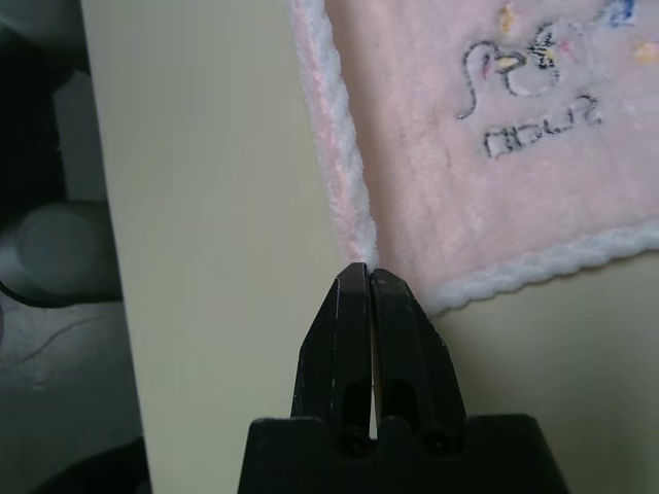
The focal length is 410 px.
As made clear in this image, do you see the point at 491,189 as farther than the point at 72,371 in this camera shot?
No

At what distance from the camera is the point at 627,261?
0.139 m

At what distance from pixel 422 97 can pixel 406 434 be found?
5.13 inches

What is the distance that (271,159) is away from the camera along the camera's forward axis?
0.547ft

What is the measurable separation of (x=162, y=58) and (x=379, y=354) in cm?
16.5

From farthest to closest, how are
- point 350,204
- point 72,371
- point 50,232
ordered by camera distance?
point 72,371 > point 50,232 > point 350,204

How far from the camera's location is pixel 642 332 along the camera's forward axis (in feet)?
0.447

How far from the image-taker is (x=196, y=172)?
0.173 m

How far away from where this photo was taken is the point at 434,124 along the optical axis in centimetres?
15.5

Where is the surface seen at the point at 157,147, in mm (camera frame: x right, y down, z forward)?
(-74, -44, 178)

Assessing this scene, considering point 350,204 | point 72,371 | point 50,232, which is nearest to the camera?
point 350,204

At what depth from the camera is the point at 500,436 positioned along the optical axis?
0.062 m

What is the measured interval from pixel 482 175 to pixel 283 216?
3.06 inches

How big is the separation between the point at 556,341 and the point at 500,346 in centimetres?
1.9

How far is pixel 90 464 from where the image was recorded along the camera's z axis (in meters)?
0.505

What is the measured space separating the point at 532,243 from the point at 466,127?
0.049m

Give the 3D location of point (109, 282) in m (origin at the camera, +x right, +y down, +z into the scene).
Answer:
(-0.200, 0.032, 0.376)

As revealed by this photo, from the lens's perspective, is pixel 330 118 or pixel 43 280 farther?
pixel 43 280

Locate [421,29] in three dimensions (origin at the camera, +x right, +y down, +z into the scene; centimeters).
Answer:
(3.8, -8.6, 15.7)

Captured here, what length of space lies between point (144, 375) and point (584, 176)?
0.189 meters

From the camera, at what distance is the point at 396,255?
156 millimetres

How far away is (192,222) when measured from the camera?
0.564ft

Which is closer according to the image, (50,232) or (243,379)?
(243,379)
